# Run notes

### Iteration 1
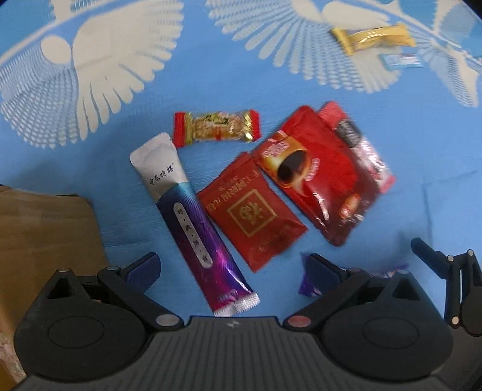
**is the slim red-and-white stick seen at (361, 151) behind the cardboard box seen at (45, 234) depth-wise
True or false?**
true

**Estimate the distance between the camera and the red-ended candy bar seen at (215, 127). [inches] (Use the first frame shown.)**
6.8 inches

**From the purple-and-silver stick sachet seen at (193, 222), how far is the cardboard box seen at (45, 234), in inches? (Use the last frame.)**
4.4 inches


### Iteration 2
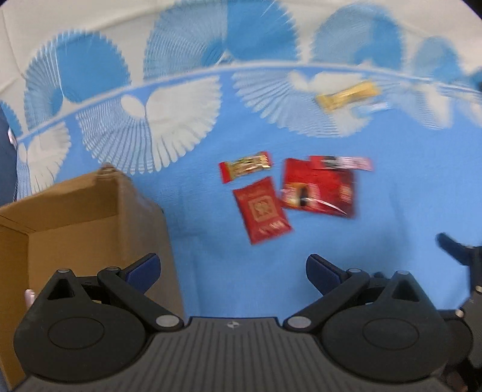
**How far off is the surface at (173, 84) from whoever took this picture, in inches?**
13.0 inches

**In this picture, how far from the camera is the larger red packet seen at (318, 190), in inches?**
11.4 inches

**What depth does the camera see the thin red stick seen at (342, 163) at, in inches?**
11.9 inches

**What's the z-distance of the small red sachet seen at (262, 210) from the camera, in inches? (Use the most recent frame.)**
11.3 inches

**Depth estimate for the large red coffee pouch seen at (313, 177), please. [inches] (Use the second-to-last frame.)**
7.0 inches

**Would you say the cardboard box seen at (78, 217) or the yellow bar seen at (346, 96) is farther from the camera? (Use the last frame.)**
the yellow bar

